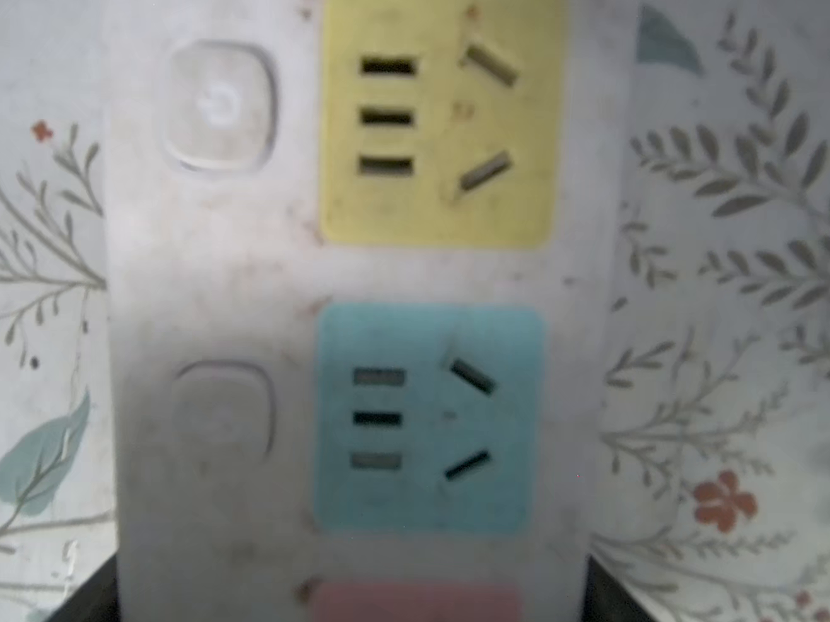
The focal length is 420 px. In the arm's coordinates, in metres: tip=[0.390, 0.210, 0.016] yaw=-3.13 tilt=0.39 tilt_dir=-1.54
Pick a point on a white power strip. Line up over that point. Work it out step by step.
White power strip: pixel (316, 246)
Where the gripper would land: (346, 548)
Offset right in the image: about -0.004 m
Offset up in the image: about 0.061 m
Image right, in the arm's axes = (cos(yaw), sin(yaw)) = (cos(-3.13), sin(-3.13)) = (-1.000, -0.012)
Image up, in the arm's axes = (-sin(yaw), cos(yaw)) = (0.012, -1.000)
Move = offset right * image right + offset up * image up = -0.004 * (-1.000, -0.012) + 0.061 * (0.012, -1.000) = (0.005, -0.061) m
Goal = tip + move = (0.390, 0.210) + (0.005, -0.061) = (0.395, 0.149) m
Length of the move = sqrt(0.005^2 + (-0.061)^2) = 0.061 m
Lined up already (within 0.02 m)? 0.061 >= 0.02, so no
